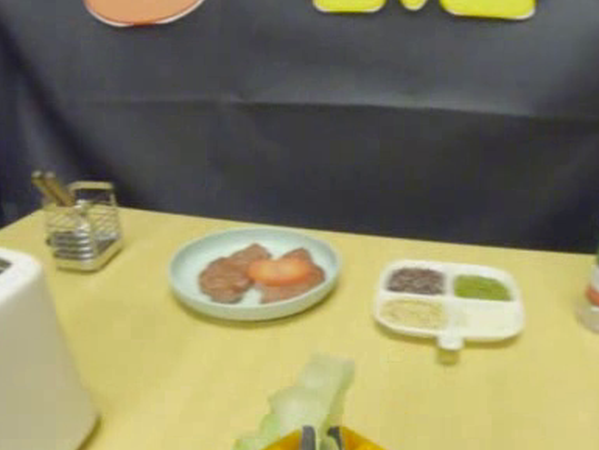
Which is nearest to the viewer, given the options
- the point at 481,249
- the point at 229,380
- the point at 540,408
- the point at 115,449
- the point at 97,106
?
the point at 115,449

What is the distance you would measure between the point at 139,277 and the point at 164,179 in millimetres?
344

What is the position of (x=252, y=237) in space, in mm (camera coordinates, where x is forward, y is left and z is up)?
(688, 64, -20)

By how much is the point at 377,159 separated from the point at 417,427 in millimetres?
546

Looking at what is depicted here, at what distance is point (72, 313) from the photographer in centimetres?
52.7

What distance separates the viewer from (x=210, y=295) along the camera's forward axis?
55.7cm

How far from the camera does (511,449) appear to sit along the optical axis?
329mm

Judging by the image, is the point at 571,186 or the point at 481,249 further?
the point at 571,186

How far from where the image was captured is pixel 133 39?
2.730 feet

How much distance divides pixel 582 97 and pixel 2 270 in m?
0.82

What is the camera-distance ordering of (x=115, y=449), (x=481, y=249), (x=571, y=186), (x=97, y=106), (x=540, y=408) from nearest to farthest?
1. (x=115, y=449)
2. (x=540, y=408)
3. (x=481, y=249)
4. (x=571, y=186)
5. (x=97, y=106)

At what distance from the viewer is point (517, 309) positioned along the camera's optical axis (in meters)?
0.50

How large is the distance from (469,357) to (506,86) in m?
0.51

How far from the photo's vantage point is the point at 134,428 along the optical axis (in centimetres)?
36.2

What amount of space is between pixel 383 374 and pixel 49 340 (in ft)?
0.94

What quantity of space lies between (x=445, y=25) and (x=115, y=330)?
2.253 feet

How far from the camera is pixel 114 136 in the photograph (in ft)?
2.94

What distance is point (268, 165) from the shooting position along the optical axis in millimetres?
857

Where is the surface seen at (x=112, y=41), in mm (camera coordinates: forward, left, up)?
(839, 359, 391)

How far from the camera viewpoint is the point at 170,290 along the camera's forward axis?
1.926 ft

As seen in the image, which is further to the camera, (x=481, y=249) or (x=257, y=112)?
(x=257, y=112)

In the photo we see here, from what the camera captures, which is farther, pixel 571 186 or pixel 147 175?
pixel 147 175

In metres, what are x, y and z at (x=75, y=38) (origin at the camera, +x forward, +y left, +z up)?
(0.847, 0.448, 0.412)
